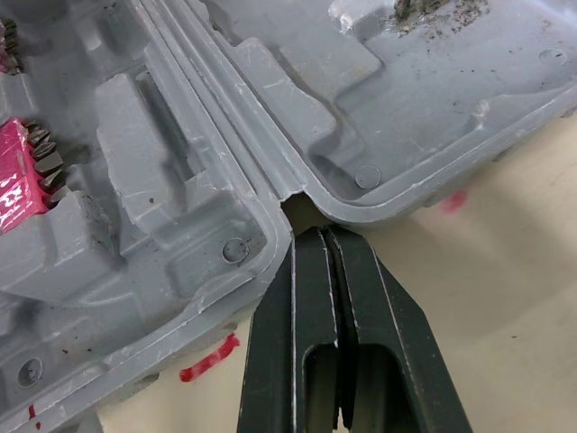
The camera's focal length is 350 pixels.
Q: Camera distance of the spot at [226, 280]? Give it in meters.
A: 0.083
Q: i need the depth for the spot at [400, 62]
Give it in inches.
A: 4.9
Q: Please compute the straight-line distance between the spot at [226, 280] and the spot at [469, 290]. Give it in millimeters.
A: 68
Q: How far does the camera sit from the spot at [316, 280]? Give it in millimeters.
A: 69
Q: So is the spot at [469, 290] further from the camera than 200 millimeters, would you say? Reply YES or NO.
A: NO
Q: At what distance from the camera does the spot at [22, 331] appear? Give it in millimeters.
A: 111
